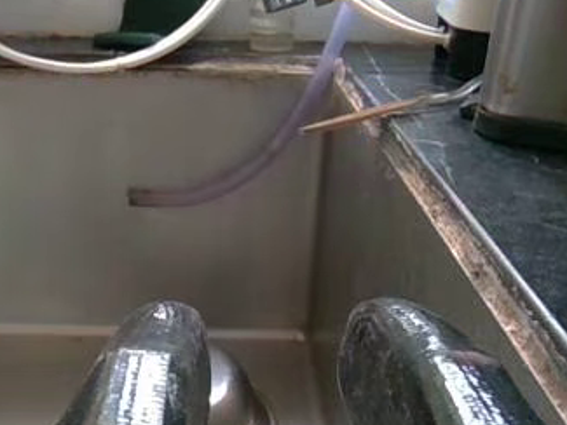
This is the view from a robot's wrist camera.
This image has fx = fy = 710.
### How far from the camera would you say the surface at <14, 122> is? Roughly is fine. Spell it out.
twenty inches

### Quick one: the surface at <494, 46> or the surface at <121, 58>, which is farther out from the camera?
the surface at <121, 58>

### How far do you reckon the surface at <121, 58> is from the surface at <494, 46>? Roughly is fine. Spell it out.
ten inches

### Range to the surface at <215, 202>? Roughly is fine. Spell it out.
twenty-one inches

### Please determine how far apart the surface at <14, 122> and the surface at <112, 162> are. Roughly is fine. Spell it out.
three inches

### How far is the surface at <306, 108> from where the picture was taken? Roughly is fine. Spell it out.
twenty inches

